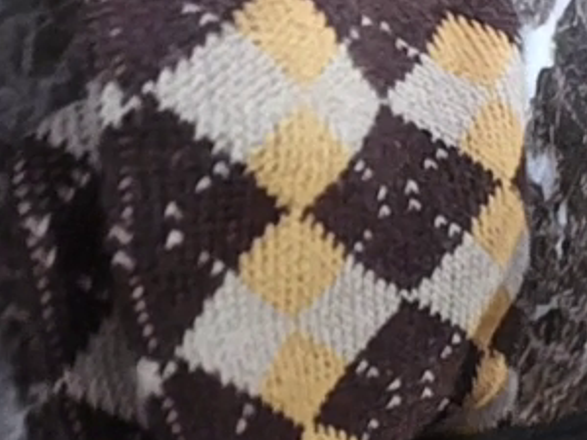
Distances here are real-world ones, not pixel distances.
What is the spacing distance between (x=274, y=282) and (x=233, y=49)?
0.089 ft

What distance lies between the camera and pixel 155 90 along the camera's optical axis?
0.071 m

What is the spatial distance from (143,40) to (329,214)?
30 mm

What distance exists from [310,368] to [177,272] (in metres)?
0.020

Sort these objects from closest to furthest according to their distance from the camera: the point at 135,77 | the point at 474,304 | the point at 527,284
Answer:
the point at 135,77
the point at 474,304
the point at 527,284

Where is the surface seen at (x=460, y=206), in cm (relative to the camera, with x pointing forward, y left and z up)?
(9.2, -2.3, 0.2)

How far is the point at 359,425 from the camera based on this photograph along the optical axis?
82 millimetres

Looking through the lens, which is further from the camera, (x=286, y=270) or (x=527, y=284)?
(x=527, y=284)

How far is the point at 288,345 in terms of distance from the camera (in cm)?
7.7

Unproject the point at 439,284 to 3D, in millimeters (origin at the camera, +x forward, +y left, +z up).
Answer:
(90, -20, -9)

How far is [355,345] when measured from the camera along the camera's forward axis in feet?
0.270

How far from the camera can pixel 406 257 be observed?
8.7 centimetres

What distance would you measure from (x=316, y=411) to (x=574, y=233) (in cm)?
10.1

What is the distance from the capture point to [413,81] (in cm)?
9.0

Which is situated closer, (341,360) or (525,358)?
(341,360)

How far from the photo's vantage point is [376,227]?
0.085 metres

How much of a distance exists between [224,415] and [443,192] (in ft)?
0.139

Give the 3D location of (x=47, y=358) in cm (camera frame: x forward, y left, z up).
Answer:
(8.1, 3.1, -1.8)

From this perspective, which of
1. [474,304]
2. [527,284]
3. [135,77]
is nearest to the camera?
[135,77]

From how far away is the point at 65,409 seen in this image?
82mm

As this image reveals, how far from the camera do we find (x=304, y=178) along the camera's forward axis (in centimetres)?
7.9

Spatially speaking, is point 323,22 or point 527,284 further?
point 527,284

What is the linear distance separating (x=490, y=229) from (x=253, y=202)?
0.039m
